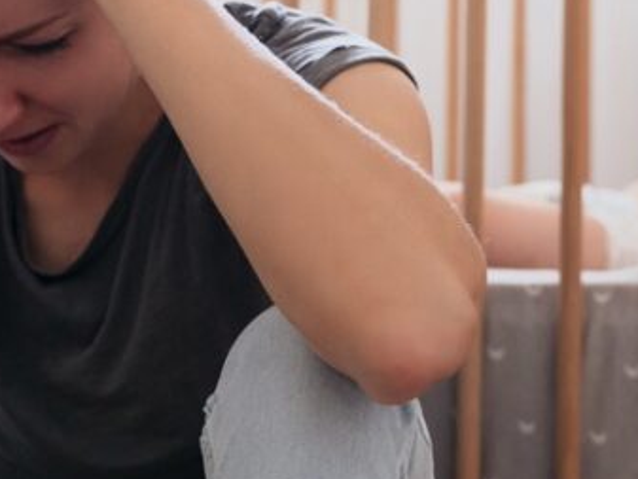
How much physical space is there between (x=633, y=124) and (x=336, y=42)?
1.26 meters

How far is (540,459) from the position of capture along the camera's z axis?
110 cm

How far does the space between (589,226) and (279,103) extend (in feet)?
2.68

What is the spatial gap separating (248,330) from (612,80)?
4.57 feet

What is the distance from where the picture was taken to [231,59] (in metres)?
0.64

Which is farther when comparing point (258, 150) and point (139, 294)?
point (139, 294)

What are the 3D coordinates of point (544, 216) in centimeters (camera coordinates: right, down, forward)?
(20, -2, 133)

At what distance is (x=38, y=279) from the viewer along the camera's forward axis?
822 mm

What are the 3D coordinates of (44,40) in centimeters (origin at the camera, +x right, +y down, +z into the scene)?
(-13, -10, 71)

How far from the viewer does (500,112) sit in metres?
2.01

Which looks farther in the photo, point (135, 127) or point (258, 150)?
point (135, 127)

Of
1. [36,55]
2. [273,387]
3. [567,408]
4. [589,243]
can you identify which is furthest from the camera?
[589,243]

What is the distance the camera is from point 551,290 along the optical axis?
1.11m

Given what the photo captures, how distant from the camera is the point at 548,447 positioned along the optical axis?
1.10m

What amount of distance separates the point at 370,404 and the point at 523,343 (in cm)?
50

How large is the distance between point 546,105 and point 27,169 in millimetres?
1324

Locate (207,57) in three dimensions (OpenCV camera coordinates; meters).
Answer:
(-0.05, -0.08, 0.64)

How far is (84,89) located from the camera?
74 centimetres

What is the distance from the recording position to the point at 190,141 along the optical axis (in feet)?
2.10

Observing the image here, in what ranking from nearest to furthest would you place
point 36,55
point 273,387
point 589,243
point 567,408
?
1. point 273,387
2. point 36,55
3. point 567,408
4. point 589,243

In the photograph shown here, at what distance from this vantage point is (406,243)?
24.7 inches

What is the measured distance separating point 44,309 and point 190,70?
9.1 inches

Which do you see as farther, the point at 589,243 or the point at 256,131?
the point at 589,243
